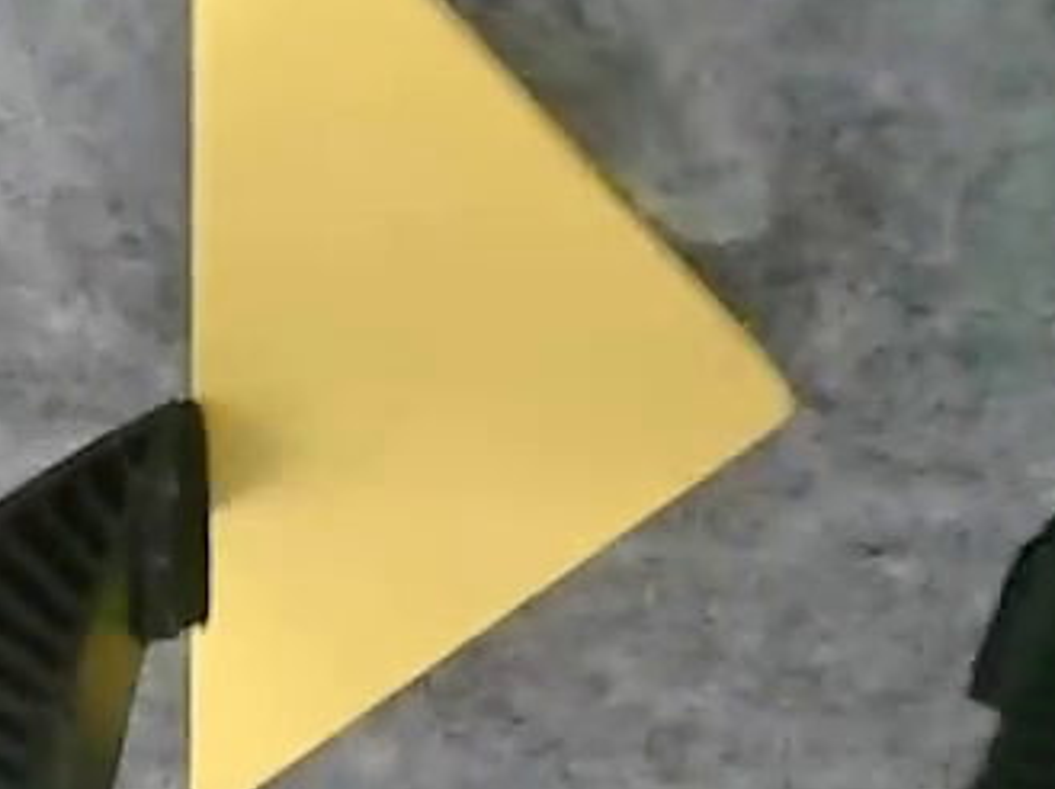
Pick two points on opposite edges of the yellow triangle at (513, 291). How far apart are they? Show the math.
Physical size ~ 4.2 cm
Endpoints: (194, 291), (703, 291)
Size in the image = 703 - 194 = 509 px
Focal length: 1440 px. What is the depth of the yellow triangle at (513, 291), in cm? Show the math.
Distance = focal length * physical size / size in the image = 1440 * 4.2 / 509 = 11.9 cm
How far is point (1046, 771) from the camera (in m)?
0.087
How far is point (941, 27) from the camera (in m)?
0.117
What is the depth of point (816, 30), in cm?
11.7
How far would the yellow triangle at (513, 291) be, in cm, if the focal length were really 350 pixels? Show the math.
Distance = focal length * physical size / size in the image = 350 * 4.2 / 509 = 2.9 cm
